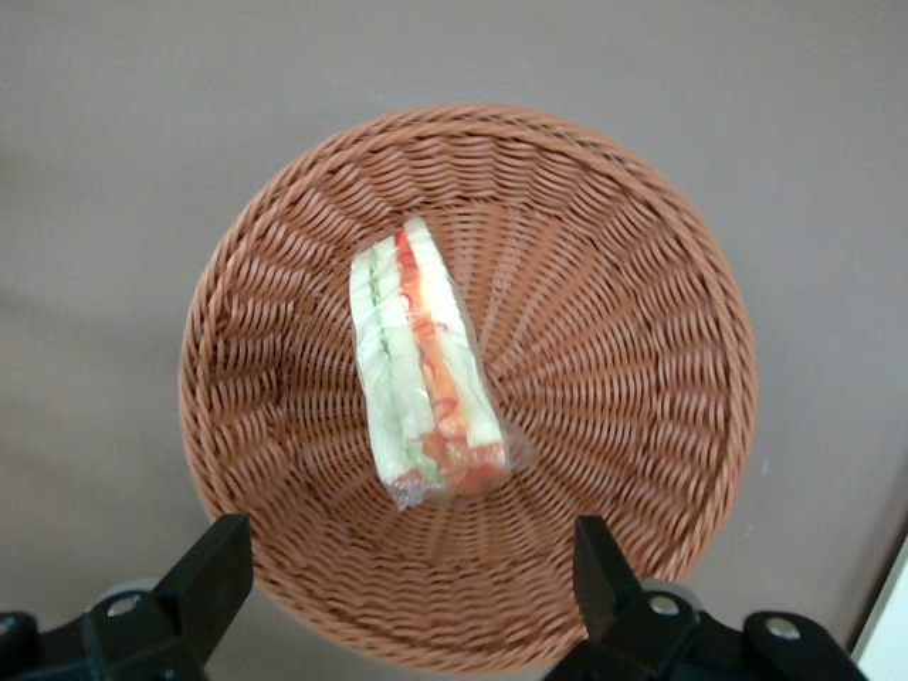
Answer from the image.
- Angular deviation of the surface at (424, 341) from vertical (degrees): 61
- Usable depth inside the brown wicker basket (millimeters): 45
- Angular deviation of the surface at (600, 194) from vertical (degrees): 28
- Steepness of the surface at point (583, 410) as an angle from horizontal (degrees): 4
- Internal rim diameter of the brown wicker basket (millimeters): 272
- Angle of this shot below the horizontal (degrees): 84
